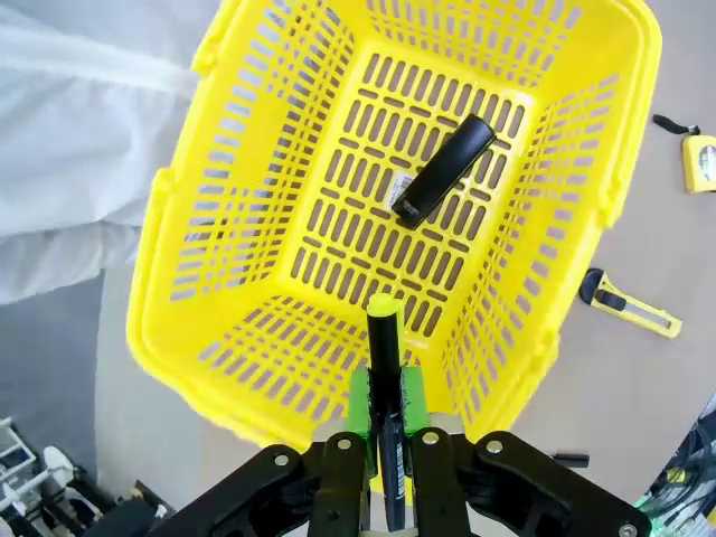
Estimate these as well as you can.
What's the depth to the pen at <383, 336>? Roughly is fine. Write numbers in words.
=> fourteen centimetres
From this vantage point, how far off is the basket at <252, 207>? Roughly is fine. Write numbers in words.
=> thirty-three centimetres
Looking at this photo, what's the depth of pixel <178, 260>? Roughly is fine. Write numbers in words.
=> twenty-seven centimetres
